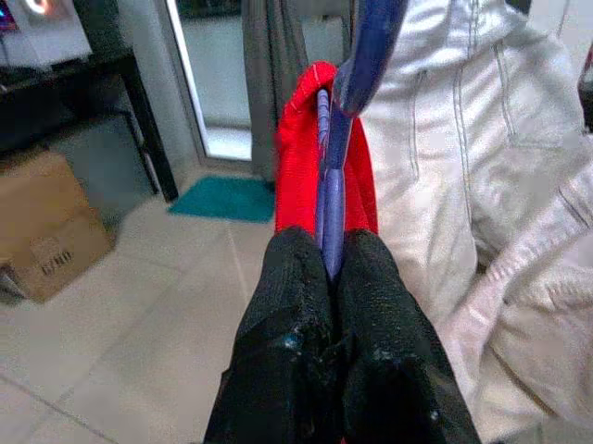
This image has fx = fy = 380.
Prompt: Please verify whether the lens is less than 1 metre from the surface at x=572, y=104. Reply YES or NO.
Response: YES

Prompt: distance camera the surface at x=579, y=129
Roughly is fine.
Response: 0.49 metres

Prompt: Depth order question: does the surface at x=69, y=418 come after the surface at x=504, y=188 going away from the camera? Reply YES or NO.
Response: YES

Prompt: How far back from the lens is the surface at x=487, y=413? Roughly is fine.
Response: 0.48 metres

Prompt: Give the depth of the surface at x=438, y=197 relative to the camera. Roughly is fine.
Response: 0.46 metres

